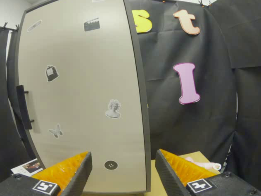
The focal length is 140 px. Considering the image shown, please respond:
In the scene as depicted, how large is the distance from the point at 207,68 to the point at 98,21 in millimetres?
681

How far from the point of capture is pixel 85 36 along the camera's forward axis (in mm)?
263

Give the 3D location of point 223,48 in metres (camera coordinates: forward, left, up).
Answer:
(0.633, -0.602, 0.360)

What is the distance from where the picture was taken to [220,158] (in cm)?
69.9

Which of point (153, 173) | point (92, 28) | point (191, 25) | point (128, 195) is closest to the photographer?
point (92, 28)

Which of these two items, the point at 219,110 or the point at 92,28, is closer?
the point at 92,28

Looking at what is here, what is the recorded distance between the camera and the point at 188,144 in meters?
0.742

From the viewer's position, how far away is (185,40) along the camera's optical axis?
68.7 centimetres

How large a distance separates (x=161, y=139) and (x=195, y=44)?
69.4 cm

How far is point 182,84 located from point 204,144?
46.0 cm

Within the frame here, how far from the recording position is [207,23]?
0.632 m

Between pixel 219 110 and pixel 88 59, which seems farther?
pixel 219 110

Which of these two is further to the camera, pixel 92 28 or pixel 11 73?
pixel 11 73

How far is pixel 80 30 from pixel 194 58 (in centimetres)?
65.9

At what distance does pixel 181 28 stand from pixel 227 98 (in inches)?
21.97

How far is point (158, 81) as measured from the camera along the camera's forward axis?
74.6 centimetres

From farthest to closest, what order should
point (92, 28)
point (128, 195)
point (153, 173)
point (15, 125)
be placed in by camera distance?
point (15, 125) > point (153, 173) > point (128, 195) > point (92, 28)

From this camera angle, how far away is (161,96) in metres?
0.749

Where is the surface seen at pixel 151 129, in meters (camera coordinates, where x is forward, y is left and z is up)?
(0.774, -0.131, -0.216)

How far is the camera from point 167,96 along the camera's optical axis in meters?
0.743

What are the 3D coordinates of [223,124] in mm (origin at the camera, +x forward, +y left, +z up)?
(682, -605, -185)

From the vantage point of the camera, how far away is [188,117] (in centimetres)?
72.9

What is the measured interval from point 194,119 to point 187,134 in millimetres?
114
